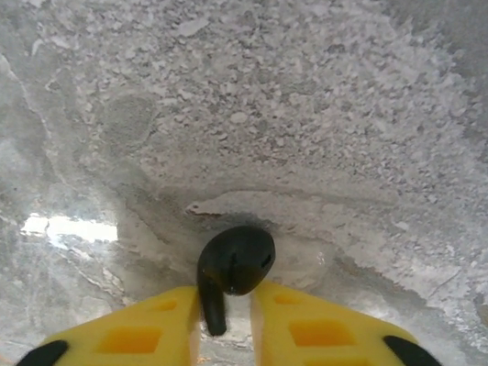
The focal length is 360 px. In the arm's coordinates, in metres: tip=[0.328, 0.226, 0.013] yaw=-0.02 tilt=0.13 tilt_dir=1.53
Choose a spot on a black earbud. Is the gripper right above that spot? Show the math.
Black earbud: at (234, 265)
Where the gripper would land: (224, 300)
Gap right in the picture ≈ 0.002 m
Gap up in the picture ≈ 0.017 m
Picture right, in the arm's axes = (cos(yaw), sin(yaw)) = (cos(-0.02), sin(-0.02)) = (1.000, -0.020)
Picture up, in the arm's axes = (-sin(yaw), cos(yaw)) = (0.020, 1.000)
Move = gap right × picture right + gap up × picture up = 0.002 × (1.000, -0.020) + 0.017 × (0.020, 1.000) = (0.002, 0.017) m
Goal = tip + move = (0.328, 0.226) + (0.002, 0.017) = (0.330, 0.243) m
Length of the move = √(0.002² + 0.017²) = 0.017 m
Lined up (within 0.02 m)? 0.017 < 0.02, so yes
